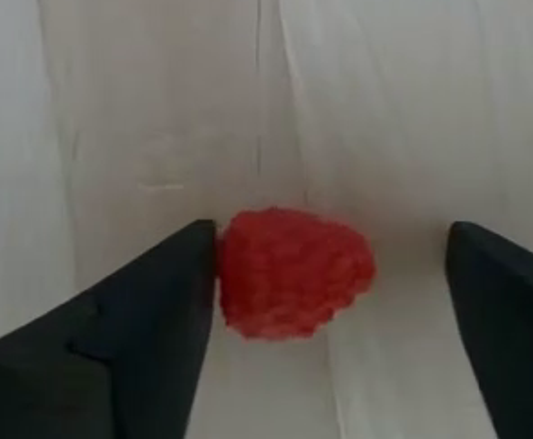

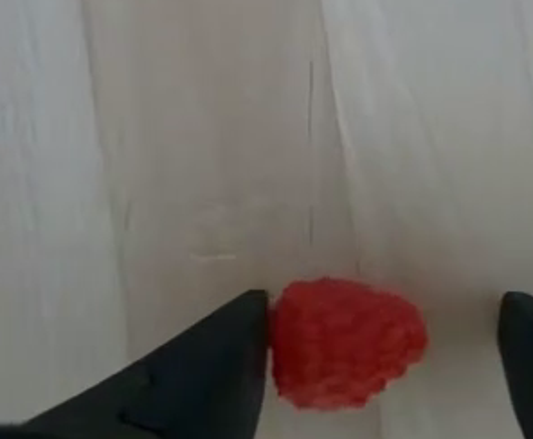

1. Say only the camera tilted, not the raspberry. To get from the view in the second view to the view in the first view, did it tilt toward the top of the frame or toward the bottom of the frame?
toward the bottom of the frame
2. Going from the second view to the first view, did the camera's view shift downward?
yes
